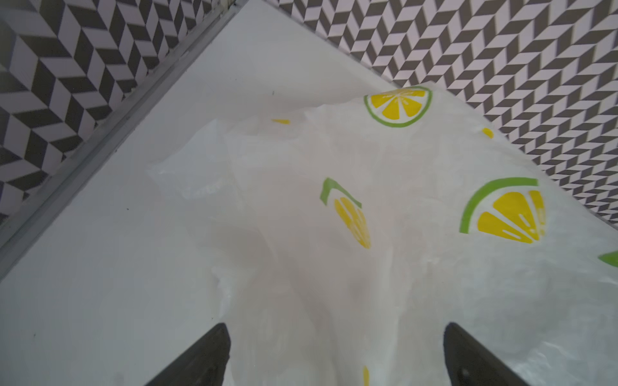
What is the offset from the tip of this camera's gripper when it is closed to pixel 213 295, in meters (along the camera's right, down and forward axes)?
(-0.117, 0.038, 0.132)

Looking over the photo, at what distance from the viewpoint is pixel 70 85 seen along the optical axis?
228 mm

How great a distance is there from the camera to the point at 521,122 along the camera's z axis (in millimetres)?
435

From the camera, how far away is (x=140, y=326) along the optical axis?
200 millimetres

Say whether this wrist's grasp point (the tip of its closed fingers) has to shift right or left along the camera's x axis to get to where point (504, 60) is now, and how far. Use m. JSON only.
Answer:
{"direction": "right", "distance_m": 0.299}

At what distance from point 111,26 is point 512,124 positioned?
650mm

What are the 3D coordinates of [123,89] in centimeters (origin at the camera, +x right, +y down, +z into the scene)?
(-26.0, -13.9, 27.7)

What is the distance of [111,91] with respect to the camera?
10.45 inches

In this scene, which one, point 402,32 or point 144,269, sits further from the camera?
point 402,32

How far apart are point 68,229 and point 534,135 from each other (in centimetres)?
73.4

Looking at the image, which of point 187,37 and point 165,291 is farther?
point 187,37

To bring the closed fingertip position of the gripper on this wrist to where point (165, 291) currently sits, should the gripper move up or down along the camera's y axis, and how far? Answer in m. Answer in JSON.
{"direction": "down", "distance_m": 0.029}

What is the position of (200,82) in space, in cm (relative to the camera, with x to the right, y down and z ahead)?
(-17.7, -16.3, 30.6)

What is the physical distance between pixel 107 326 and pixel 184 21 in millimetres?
389

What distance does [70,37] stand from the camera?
0.700 ft

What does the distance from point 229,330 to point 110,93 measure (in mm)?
301

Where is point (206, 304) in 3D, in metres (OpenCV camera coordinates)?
(-0.123, 0.095, 0.222)

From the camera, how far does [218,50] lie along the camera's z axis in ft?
1.09

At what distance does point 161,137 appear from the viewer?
0.872 ft

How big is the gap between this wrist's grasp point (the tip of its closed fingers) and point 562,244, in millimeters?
205

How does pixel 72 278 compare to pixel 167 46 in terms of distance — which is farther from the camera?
pixel 167 46

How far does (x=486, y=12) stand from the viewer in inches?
12.70

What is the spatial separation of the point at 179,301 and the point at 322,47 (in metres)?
0.43

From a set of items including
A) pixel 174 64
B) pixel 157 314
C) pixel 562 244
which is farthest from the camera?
pixel 174 64

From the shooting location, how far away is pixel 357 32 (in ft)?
1.27

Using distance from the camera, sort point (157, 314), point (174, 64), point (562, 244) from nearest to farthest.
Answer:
point (562, 244)
point (157, 314)
point (174, 64)

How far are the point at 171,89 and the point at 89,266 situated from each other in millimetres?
221
